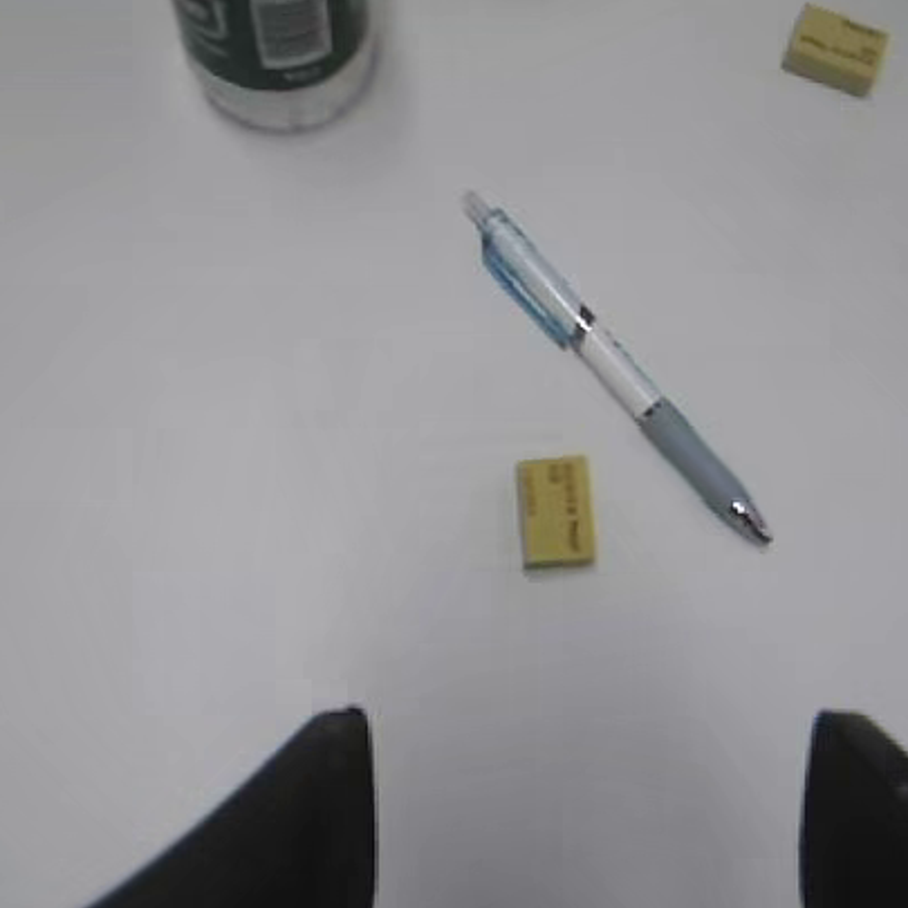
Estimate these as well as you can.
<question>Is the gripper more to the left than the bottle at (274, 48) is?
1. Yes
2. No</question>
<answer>2</answer>
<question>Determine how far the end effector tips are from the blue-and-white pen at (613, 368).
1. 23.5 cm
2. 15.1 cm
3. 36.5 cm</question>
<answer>1</answer>
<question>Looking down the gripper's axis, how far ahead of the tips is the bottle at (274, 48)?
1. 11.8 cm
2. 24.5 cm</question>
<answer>2</answer>
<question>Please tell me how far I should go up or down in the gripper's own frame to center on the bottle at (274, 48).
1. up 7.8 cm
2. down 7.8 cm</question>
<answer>1</answer>
